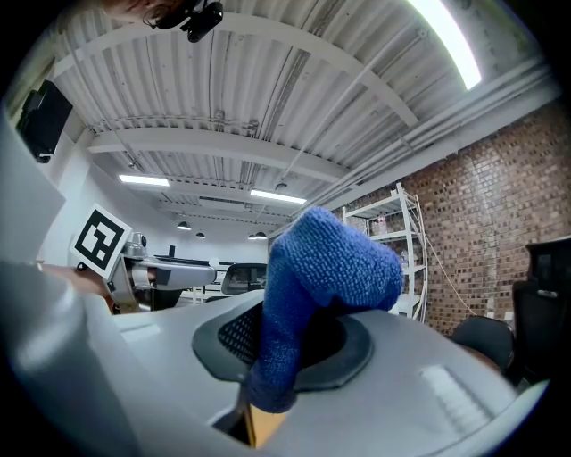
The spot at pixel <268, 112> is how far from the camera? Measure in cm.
141.0 centimeters.
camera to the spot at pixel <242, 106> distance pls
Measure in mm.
1309 millimeters.
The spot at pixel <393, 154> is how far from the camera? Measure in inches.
58.1 inches.
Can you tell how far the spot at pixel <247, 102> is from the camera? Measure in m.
1.257 meters.
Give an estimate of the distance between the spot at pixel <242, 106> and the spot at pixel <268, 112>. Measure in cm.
34.3 centimeters.
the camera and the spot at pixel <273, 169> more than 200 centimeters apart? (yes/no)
Yes.
